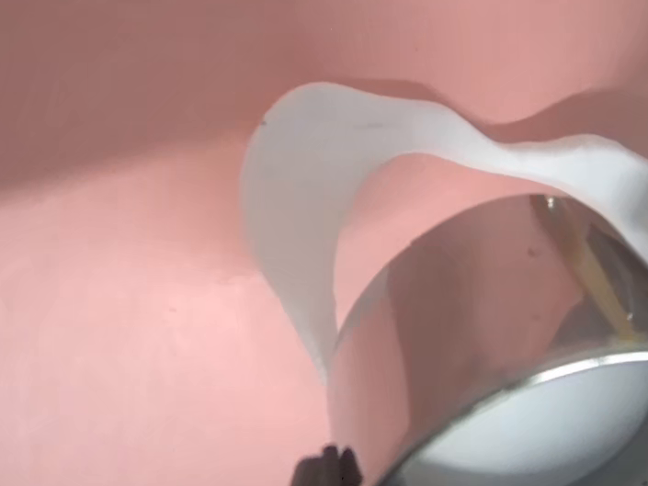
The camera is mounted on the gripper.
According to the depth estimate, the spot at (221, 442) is 0.175 m from the camera.
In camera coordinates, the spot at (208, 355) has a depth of 0.163 m.
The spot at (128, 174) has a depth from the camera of 0.136 m.
